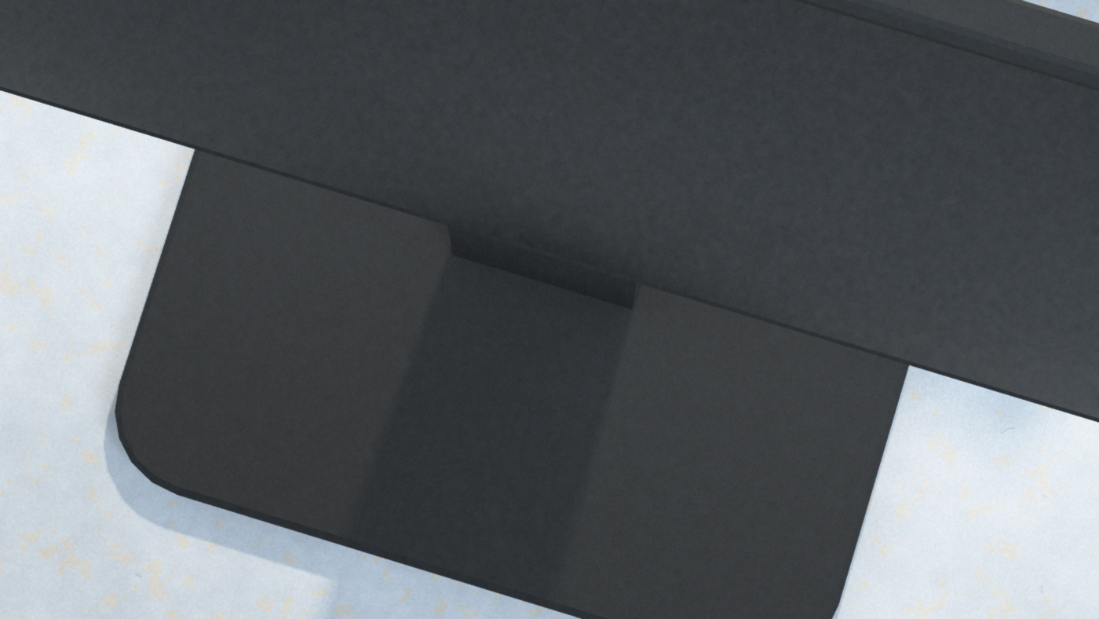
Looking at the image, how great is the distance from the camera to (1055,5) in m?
1.064

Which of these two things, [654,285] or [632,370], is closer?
[654,285]

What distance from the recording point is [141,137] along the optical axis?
1059mm

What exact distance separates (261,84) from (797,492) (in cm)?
29.9

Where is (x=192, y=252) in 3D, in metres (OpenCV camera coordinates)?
(-0.105, -0.017, 1.044)

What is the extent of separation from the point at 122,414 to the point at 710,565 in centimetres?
17.7

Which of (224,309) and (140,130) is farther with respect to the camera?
(224,309)

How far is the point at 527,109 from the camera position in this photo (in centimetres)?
72.1

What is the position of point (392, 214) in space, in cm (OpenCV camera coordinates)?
(-4.6, -2.8, 104.6)

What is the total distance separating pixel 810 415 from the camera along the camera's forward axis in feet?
3.406

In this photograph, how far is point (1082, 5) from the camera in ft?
3.491

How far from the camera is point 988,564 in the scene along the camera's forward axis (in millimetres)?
1042

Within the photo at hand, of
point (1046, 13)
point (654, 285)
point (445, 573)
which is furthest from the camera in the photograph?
point (445, 573)

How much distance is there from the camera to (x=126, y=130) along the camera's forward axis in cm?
105.9

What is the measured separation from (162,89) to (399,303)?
0.215 m

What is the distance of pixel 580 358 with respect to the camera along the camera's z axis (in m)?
1.040

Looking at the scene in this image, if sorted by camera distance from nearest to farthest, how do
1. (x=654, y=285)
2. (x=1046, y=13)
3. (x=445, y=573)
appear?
(x=1046, y=13) → (x=654, y=285) → (x=445, y=573)

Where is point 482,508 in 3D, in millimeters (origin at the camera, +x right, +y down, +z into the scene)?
(-20, 58, 1034)

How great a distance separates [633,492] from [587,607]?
0.118 feet

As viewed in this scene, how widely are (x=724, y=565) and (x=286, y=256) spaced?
157mm

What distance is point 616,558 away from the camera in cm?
103.3

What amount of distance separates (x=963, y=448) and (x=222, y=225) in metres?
0.228

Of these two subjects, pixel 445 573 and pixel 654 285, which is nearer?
pixel 654 285
